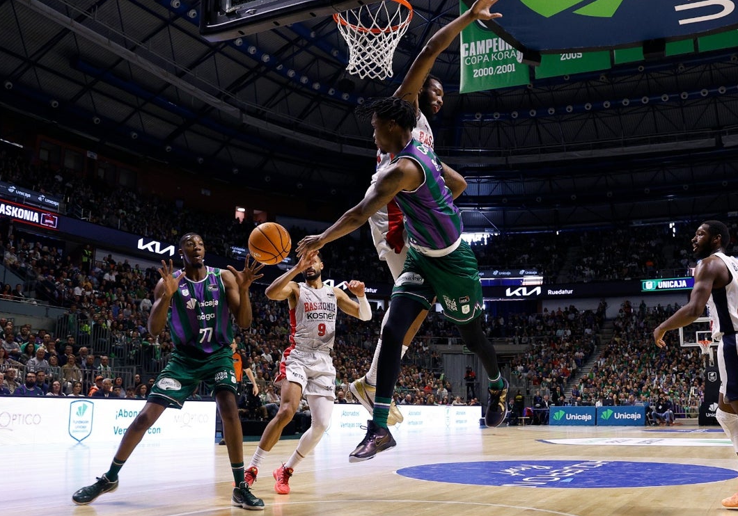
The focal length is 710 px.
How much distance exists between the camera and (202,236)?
31156 mm

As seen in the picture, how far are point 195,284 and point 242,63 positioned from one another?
910 inches

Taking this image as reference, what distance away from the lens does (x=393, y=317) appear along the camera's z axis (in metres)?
4.85

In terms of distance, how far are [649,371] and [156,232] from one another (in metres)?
22.2

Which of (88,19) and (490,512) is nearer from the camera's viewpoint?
(490,512)

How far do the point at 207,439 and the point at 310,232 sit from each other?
23357 millimetres

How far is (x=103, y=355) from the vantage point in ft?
62.3

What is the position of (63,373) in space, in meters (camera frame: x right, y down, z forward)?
(-6.67, 2.51, 15.30)

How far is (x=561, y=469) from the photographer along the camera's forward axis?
9.12 meters

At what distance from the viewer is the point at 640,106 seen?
33277mm

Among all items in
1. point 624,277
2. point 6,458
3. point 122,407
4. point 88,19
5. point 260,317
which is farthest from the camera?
point 624,277

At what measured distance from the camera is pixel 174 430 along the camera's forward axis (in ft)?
50.7

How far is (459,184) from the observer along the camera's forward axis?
5.54 m

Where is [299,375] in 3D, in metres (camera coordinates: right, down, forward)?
(-0.71, 1.19, 7.19)

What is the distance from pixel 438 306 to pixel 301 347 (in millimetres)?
35153

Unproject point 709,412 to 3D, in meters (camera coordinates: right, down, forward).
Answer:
(11.36, 5.17, 23.90)

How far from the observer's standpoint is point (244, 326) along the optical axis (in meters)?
5.87

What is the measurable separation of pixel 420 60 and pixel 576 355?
31802 millimetres

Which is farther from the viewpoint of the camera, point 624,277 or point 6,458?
point 624,277

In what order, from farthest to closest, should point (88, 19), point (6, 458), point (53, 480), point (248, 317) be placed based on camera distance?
point (88, 19) > point (6, 458) > point (53, 480) > point (248, 317)

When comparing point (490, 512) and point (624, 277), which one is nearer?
point (490, 512)

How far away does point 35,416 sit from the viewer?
12.8 metres

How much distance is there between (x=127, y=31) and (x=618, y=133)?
23.7 m
